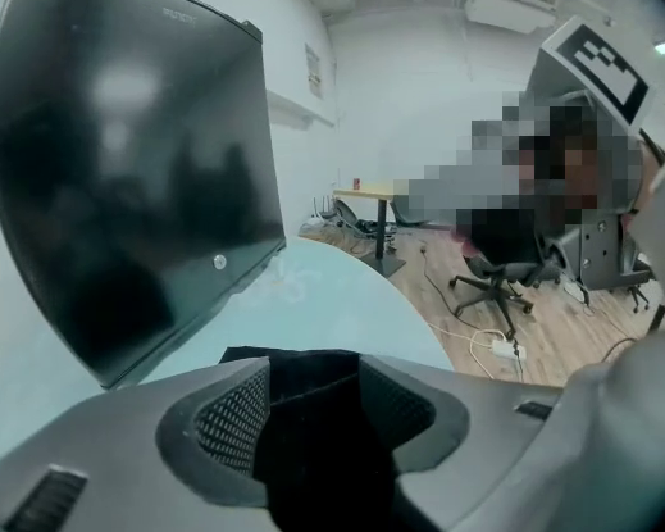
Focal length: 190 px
Tell me the distance from the camera to pixel (467,369). (in millimeters)
862
Relative to the camera, is pixel (188,253) farther off than pixel (390,110)? Write 1 for yes and 0 for no.
0
So how much further back is pixel (210,201) than pixel (385,415), then? (in millimeters)
130
What's the depth to pixel (381,164)? (in millimeters)
2412
What's the depth to pixel (397,342)? (in millimeters)
221
how far away is pixel (467,369) from pixel (385,415)
(in millimeters)
1143
